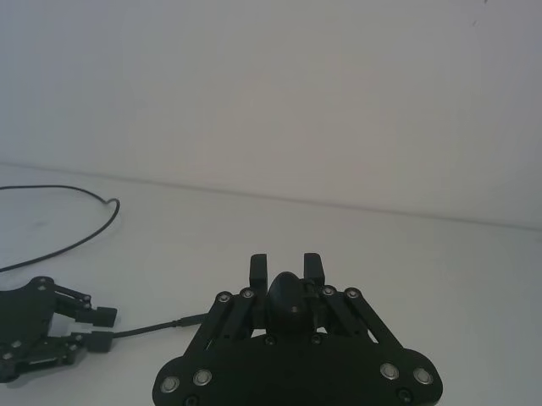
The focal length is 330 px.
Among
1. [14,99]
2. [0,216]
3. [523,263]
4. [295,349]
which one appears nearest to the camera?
[295,349]

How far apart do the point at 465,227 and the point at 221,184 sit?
1.267 ft

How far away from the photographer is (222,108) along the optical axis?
523mm

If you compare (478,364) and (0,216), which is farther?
(0,216)

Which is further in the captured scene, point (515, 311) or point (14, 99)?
point (14, 99)

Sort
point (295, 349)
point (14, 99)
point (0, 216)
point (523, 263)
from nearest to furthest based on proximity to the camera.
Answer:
point (295, 349)
point (523, 263)
point (0, 216)
point (14, 99)

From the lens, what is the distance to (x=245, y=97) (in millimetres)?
508

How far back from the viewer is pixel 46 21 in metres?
0.51

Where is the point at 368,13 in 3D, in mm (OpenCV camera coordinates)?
(123, -243, 423)

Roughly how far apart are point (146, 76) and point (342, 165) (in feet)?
1.12

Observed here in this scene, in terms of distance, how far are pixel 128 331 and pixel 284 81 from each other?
379mm

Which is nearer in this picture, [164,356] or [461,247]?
[164,356]

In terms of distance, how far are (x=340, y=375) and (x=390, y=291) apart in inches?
10.15

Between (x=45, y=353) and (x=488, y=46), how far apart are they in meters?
0.55

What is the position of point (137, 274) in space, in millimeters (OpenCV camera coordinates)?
(-154, 82, 378)

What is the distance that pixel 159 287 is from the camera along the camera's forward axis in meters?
0.36

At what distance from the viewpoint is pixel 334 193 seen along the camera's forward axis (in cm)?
55.2

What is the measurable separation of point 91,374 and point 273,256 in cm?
21.6

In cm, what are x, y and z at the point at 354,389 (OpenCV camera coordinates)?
(2.3, 5.4, 9.5)

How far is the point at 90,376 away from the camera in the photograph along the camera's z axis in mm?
261

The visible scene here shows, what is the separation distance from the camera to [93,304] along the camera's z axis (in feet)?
1.10

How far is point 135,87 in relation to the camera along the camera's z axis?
0.53 metres

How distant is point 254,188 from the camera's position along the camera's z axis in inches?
22.82
